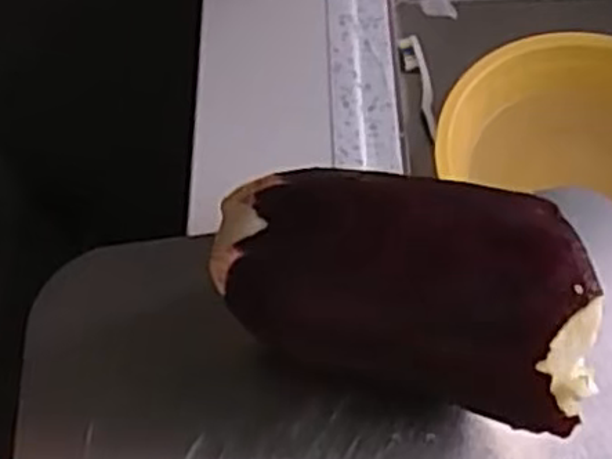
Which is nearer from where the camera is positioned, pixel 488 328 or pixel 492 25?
pixel 488 328

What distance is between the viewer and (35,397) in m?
0.475

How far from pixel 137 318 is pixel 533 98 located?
1.160ft

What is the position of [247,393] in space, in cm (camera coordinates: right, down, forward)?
(-2.7, 8.0, 46.7)

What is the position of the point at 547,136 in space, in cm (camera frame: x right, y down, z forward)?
(18.3, -7.0, 64.8)

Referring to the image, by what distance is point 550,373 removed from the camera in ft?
1.097

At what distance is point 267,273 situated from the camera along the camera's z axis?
0.367 m

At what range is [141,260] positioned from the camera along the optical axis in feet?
1.485

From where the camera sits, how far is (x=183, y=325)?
464mm

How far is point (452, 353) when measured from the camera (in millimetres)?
349

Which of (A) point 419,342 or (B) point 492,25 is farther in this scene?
(B) point 492,25

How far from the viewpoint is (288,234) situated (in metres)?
0.363

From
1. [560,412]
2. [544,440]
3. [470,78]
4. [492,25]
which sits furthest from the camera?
[492,25]

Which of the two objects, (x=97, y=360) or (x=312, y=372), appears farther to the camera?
(x=97, y=360)

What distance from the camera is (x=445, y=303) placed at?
34.5 cm

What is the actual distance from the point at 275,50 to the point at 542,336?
0.295 meters

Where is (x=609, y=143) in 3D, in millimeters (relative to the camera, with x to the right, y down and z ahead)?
(226, -63, 631)

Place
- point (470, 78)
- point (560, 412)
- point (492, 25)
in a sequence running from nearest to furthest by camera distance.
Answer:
point (560, 412)
point (470, 78)
point (492, 25)

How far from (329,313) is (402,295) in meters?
0.032

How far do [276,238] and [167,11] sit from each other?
0.656m

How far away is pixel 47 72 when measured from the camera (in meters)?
1.017

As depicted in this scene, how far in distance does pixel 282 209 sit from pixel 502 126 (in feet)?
1.105

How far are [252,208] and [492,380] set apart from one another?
0.393ft
